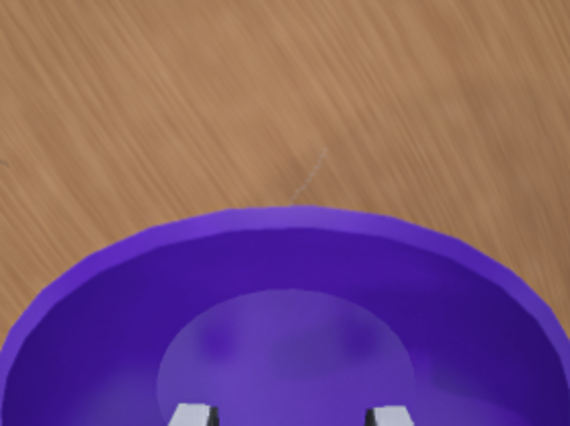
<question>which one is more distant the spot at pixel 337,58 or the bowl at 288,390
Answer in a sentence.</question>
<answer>The bowl at 288,390, it's more distant.</answer>
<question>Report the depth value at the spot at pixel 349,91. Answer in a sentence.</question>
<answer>The depth is 0.095 m.</answer>
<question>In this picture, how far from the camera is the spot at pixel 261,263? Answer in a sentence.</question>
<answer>That's 0.095 m.</answer>
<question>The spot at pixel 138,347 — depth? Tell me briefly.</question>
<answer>Somewhere near 0.104 m.</answer>
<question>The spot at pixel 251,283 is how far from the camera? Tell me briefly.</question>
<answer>Close to 0.101 m.</answer>
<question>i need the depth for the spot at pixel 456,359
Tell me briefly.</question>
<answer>Maybe 0.102 m.</answer>
